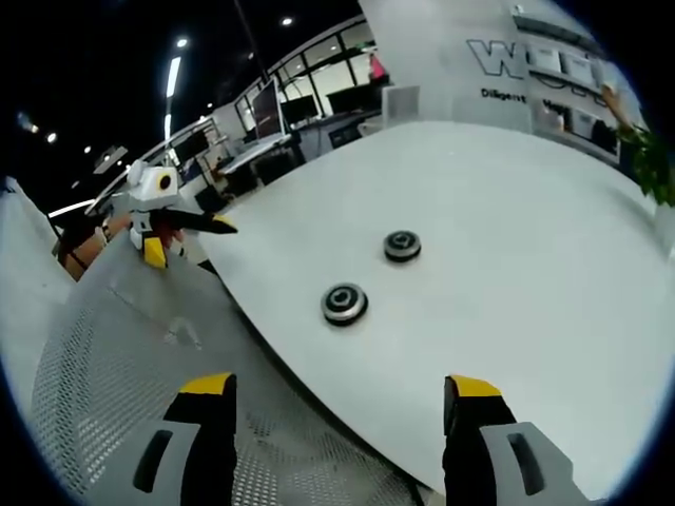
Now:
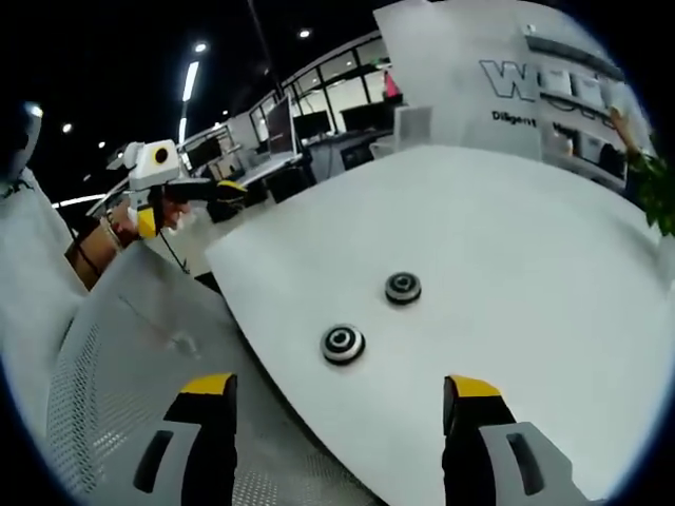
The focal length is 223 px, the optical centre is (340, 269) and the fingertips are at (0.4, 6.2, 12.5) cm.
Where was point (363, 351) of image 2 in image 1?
[366, 310]
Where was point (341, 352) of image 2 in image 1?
[342, 311]
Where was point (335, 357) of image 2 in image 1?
[337, 317]
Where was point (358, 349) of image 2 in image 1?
[360, 308]
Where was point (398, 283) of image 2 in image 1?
[396, 240]
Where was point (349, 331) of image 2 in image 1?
[351, 290]
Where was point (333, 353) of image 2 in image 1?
[335, 313]
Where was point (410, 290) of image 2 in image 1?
[410, 247]
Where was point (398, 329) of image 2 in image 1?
[398, 288]
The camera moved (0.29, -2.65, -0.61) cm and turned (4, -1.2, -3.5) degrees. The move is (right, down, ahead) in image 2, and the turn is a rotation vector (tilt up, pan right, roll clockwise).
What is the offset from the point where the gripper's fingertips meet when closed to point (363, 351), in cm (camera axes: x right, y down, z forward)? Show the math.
Match in image 1: (366, 310)
Lens distortion: too large to triangulate
Depth by eye ≈ 21.3 cm
Right of the camera ≈ 2.4 cm
Down from the camera ≈ 8.3 cm
From the fingertips = (right, down, depth) - fingertips = (2.4, 8.3, 21.3) - (0.4, 6.2, 12.5) = (2.0, 2.1, 8.8) cm
Is that point where the fingertips would close? no
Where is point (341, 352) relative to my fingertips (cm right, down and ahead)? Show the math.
Match in image 1: (342, 311)
Lens distortion: too large to triangulate
Depth by eye ≈ 19.9 cm
Right of the camera ≈ 0.1 cm
Down from the camera ≈ 7.8 cm
From the fingertips = (right, down, depth) - fingertips = (0.1, 7.8, 19.9) - (0.4, 6.2, 12.5) = (-0.3, 1.6, 7.4) cm
Is that point where the fingertips would close? no
